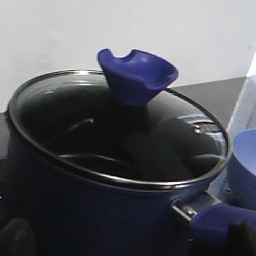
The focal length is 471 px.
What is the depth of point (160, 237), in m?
0.313
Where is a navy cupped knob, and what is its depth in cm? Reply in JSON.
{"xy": [138, 74], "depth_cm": 34.6}
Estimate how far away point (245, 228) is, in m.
0.109
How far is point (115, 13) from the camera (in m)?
0.655
